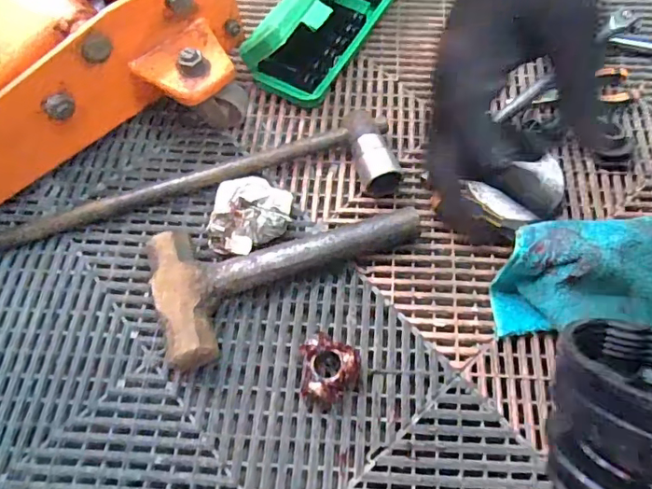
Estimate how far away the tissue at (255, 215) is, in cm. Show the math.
Opposite edges: (208, 221), (292, 220)
Actual size: about 8.5 cm
Size in pixels = sqrt((292 - 208)^2 + (221 - 220)^2) = 84 px
Focal length: about 530 px
Depth = focal length * actual size / size in pixels = 530 * 8.5 / 84 = 53.6 cm
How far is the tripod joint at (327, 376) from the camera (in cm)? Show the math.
Opposite edges: (322, 334), (322, 409)
Actual size: about 6.7 cm
Size in pixels = 409 - 334 = 75 px
Depth = focal length * actual size / size in pixels = 530 * 6.7 / 75 = 47.3 cm
